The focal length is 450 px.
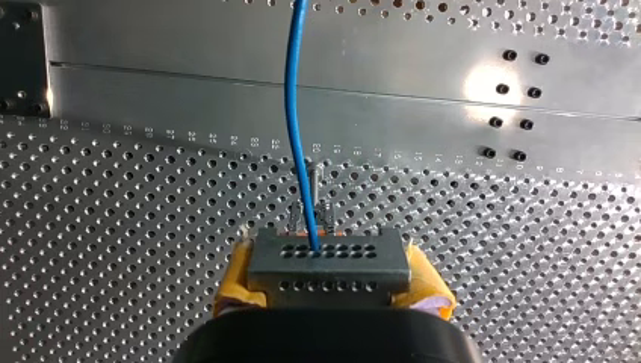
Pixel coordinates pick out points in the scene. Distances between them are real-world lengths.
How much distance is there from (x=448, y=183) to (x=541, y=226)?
10.9cm

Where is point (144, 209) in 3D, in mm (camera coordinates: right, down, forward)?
(-178, 15, 456)

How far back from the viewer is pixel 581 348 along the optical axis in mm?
513

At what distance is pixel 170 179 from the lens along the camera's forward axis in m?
0.452

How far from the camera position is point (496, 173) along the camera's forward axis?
45.0 cm

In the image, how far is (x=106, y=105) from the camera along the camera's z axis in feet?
1.393

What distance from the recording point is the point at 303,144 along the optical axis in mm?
439

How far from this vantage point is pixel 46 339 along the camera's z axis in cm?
50.0

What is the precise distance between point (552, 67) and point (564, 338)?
0.296m

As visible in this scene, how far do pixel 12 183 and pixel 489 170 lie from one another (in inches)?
18.38

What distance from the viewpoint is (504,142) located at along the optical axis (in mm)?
441

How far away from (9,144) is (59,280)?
0.146 metres

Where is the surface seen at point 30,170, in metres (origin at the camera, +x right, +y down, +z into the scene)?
(-0.282, -0.023, 0.443)

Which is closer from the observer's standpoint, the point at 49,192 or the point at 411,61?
the point at 411,61

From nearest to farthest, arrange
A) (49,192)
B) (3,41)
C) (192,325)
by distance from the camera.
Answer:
(3,41) → (49,192) → (192,325)

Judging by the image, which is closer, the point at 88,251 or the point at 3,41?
the point at 3,41

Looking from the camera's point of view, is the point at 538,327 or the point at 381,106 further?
the point at 538,327

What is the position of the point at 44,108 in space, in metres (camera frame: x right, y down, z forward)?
(-0.255, -0.079, 0.420)

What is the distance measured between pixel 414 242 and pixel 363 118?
5.51 inches

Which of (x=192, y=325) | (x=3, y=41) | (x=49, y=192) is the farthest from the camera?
(x=192, y=325)

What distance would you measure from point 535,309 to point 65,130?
514 mm

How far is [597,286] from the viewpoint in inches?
19.26

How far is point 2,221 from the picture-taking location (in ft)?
1.501
